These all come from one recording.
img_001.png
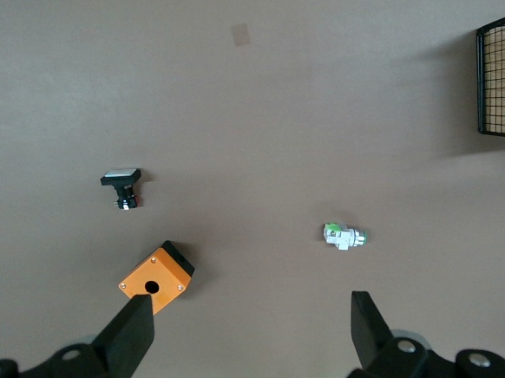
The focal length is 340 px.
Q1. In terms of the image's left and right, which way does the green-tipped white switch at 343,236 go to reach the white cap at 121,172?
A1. left

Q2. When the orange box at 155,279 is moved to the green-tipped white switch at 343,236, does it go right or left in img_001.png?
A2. right

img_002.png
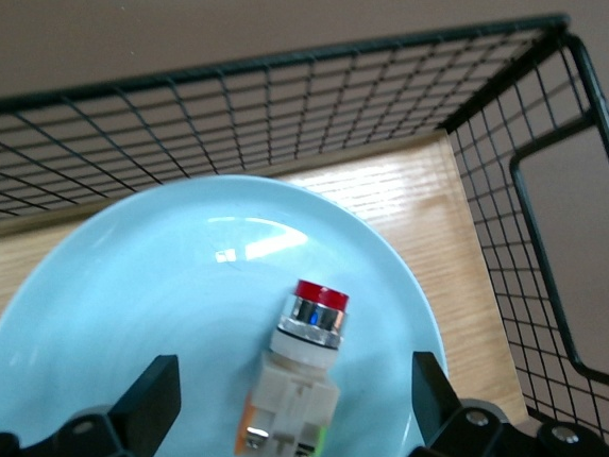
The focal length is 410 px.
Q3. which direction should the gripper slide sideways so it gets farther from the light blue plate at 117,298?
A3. right

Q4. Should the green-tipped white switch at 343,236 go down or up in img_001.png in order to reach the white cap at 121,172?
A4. up

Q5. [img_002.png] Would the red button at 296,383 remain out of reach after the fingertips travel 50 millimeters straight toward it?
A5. No.

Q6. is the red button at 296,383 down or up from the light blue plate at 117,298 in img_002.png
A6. down

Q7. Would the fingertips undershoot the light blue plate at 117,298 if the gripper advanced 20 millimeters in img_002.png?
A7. Yes.

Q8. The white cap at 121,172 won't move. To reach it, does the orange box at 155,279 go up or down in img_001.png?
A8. up

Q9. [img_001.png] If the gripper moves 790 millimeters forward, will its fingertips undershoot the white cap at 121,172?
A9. No.

